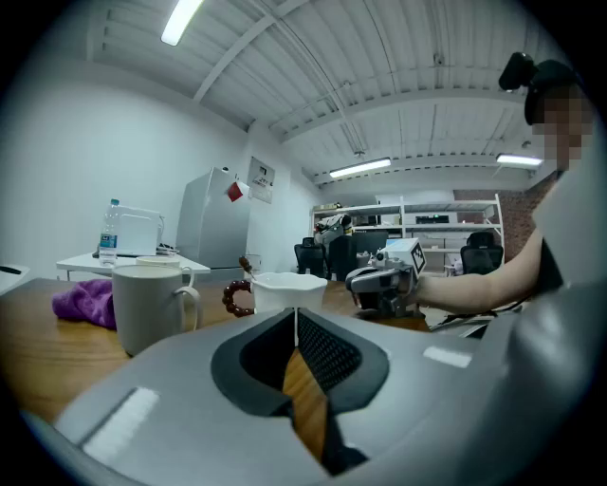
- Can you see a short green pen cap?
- Nope.
- Figure out the depth difference between the surface at (199, 225) and the closer surface at (261, 286)
Report lengths in meters. Answer in a sentence.
- Measured from the camera, the surface at (199, 225) sits behind the surface at (261, 286) by 0.882 m.
